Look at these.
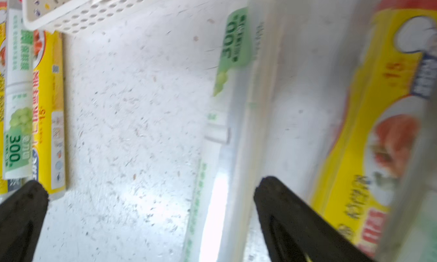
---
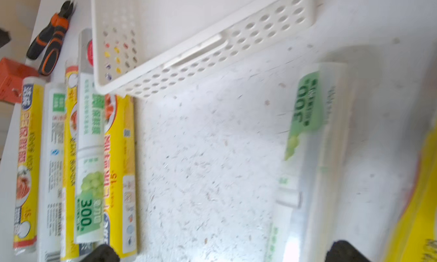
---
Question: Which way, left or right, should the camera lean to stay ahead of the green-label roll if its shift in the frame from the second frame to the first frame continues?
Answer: left

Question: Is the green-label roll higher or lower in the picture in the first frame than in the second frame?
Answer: higher

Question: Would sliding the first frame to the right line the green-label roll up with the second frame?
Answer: yes

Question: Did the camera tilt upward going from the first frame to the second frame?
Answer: yes

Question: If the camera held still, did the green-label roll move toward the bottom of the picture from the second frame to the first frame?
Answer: no

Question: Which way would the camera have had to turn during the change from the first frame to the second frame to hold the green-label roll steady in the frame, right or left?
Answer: right

